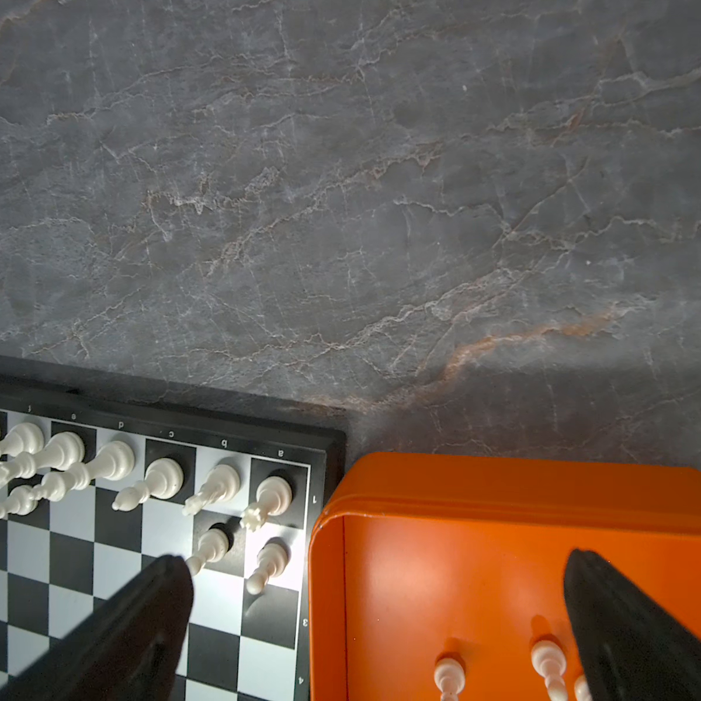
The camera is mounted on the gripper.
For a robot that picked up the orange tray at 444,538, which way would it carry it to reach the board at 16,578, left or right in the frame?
left
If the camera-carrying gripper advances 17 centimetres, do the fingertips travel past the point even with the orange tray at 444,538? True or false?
True
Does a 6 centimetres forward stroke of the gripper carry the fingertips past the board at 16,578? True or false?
False
